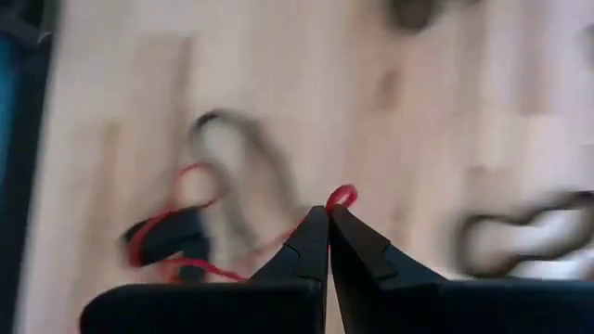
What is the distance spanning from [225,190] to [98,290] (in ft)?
0.361

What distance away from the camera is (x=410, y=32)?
25.2 centimetres

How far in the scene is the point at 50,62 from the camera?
0.689ft

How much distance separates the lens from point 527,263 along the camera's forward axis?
0.257 metres

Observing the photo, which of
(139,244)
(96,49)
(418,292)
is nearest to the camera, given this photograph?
(418,292)

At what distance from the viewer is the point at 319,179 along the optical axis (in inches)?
9.23

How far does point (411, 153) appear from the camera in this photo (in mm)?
247

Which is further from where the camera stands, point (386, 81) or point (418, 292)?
point (386, 81)

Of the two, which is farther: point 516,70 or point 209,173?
point 516,70

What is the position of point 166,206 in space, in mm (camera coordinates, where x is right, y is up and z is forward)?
(-98, -28, 217)

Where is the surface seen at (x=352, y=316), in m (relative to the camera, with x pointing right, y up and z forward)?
(0.012, -0.037, 0.075)

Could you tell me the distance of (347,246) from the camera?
7.6 centimetres

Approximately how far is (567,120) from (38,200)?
43.1 centimetres

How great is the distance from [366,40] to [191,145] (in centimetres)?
16.1

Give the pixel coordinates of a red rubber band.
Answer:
(212, 268)

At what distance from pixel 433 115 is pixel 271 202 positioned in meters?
0.152

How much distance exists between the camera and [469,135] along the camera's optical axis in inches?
10.05

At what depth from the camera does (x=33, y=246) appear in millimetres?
203
